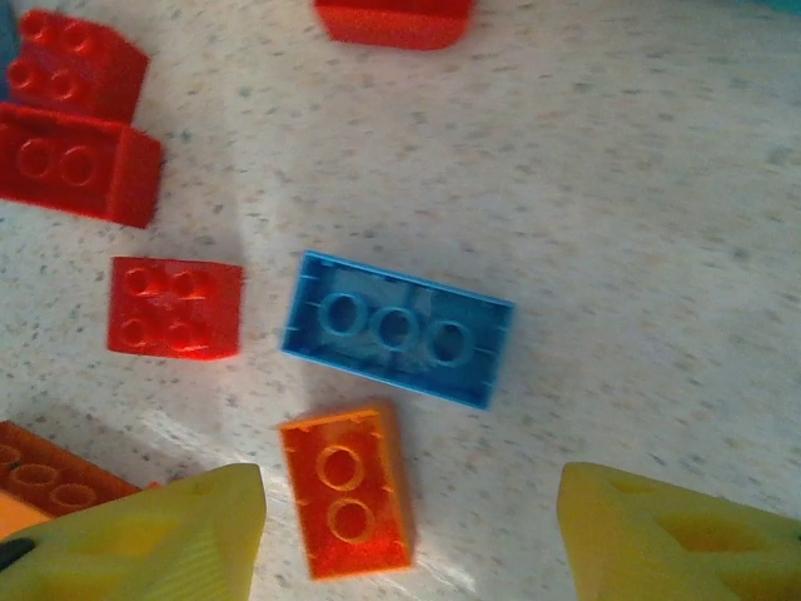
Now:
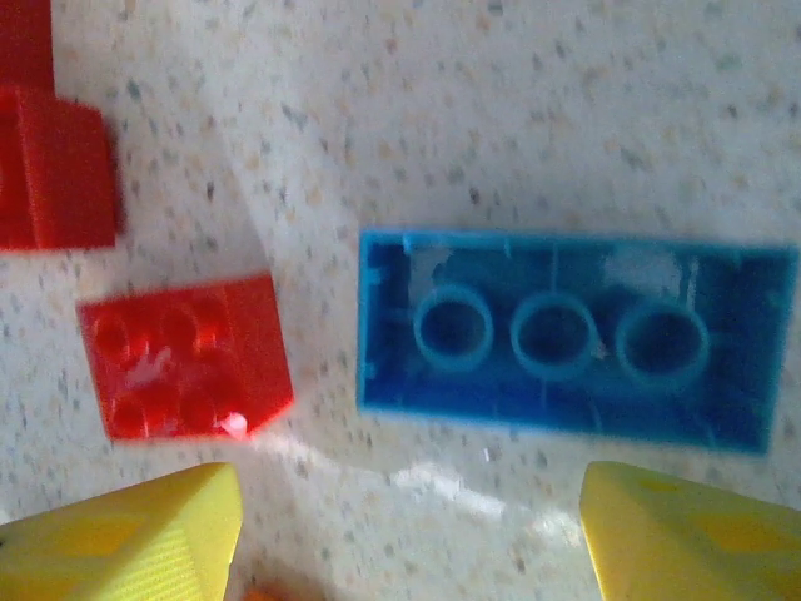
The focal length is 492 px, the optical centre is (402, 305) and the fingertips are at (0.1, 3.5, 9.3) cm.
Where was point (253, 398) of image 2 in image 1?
[216, 340]
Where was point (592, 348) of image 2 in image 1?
[411, 336]
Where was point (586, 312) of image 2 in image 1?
[415, 319]
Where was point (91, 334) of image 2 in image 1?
[121, 278]
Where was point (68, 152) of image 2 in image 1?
[136, 164]
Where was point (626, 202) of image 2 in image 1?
[458, 271]
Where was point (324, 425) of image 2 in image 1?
[255, 371]
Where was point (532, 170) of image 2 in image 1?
[411, 241]
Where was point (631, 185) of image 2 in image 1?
[462, 263]
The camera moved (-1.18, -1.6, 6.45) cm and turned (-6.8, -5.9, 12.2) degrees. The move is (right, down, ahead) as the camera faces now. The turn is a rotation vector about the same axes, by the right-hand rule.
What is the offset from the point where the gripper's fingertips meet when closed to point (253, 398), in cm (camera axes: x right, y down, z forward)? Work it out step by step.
In image 1: (216, 340)
Lens distortion: small
With the camera's turn undone = (216, 340) rotated by (6.8, 5.9, -12.2) degrees = (277, 314)
Shift in y = 314 − 398 = -84 px
Pixels from centre = 314 − 305 = 9 px
Depth = (focal length × move down − pixels from centre × move ahead) ÷ shift = (492 × (-1.6) − 9 × 6.45) ÷ (-84) = (-787.2 − 58.05) ÷ (-84) = -845.25 ÷ (-84) = 10.1 cm
Right of the camera = (x − centre x) × depth ÷ focal length = (253 − 402) × 10.1 ÷ 492 = -3.1 cm
Down from the camera = (y − centre y) × depth ÷ focal length = (398 − 305) × 10.1 ÷ 492 = 1.9 cm
Offset = (right, down, depth) − fingertips = (-3.1, 1.9, 10.1) − (0.1, 3.5, 9.3) = (-3.2, -1.6, 0.8) cm
Between the fingers? maybe
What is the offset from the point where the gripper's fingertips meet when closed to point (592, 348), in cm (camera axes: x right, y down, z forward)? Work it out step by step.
In image 1: (411, 336)
Lens distortion: small
With the camera's turn undone = (411, 336) rotated by (6.8, 5.9, -12.2) degrees = (462, 270)
Shift in x = 462 − 592 = -130 px
Pixels from centre = 462 − 402 = 60 px
Depth = (focal length × move right − pixels from centre × move ahead) ÷ shift = (492 × (-1.18) − 60 × 6.45) ÷ (-130) = (-580.56 − 387) ÷ (-130) = -967.56 ÷ (-130) = 7.4 cm
Right of the camera = (x − centre x) × depth ÷ focal length = (592 − 402) × 7.4 ÷ 492 = 2.9 cm
Down from the camera = (y − centre y) × depth ÷ focal length = (348 − 305) × 7.4 ÷ 492 = 0.6 cm
Offset = (right, down, depth) − fingertips = (2.9, 0.6, 7.4) − (0.1, 3.5, 9.3) = (2.8, -2.9, -1.9) cm
Between the fingers? no
